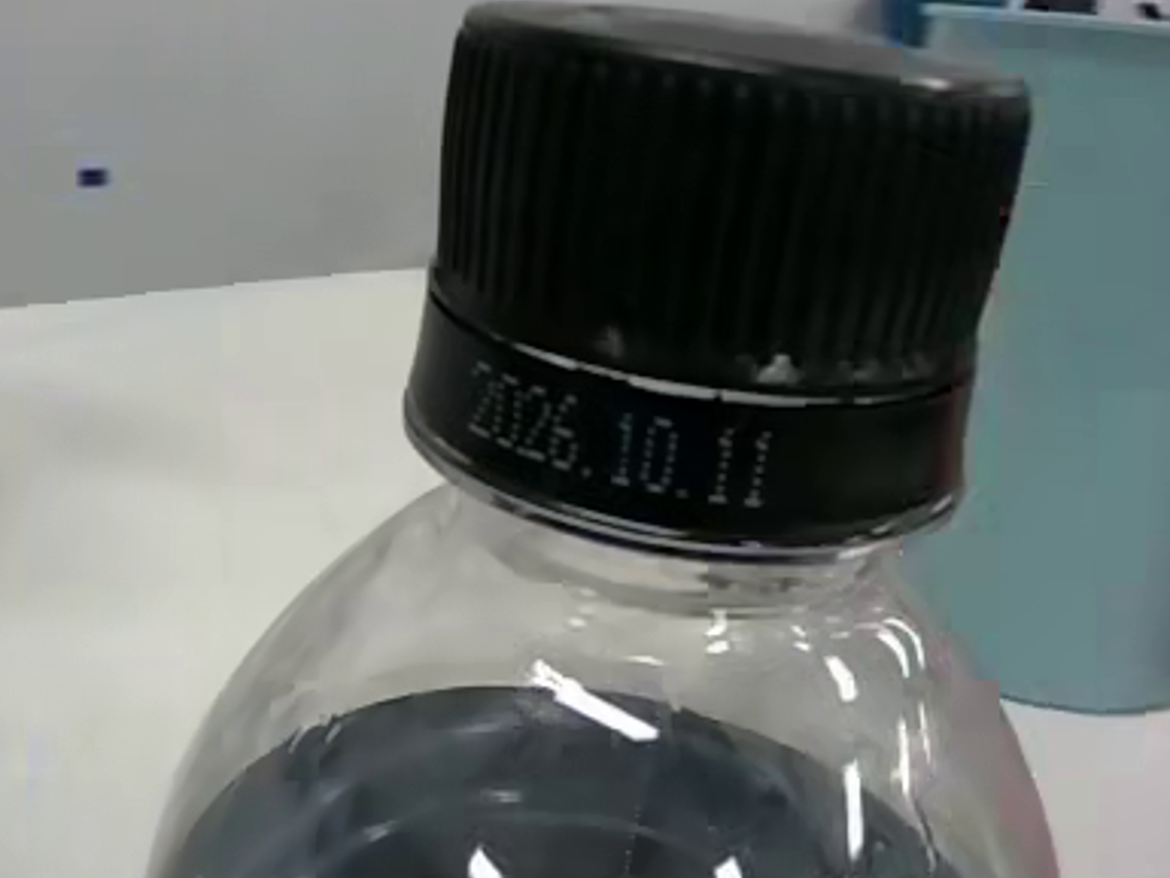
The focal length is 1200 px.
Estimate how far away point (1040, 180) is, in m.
0.359
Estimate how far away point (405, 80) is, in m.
1.472
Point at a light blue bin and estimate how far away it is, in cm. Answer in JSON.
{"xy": [1132, 417], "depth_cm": 37.2}
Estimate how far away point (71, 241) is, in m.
1.309
